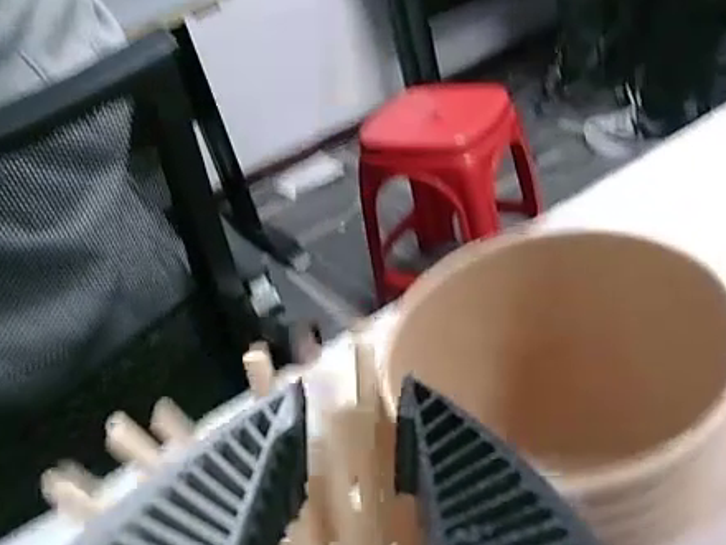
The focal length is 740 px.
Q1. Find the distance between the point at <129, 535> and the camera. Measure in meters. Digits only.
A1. 0.090

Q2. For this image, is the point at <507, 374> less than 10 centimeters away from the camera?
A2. No.

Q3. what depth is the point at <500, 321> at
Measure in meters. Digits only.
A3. 0.197

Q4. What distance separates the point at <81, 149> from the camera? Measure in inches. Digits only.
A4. 19.5

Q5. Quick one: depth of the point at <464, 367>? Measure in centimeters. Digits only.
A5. 19.9

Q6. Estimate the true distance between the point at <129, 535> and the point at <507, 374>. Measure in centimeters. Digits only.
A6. 13.5

